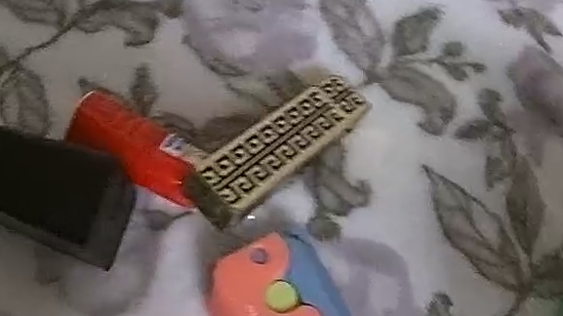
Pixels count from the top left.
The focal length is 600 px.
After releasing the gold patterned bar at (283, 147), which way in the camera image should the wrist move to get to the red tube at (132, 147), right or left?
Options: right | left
left
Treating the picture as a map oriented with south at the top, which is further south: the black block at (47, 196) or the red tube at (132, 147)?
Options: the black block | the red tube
the red tube
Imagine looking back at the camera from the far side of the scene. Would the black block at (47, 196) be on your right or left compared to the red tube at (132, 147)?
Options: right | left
right
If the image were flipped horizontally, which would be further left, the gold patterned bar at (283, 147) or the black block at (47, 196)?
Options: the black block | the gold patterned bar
the gold patterned bar
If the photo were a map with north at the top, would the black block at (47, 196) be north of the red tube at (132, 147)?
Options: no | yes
no
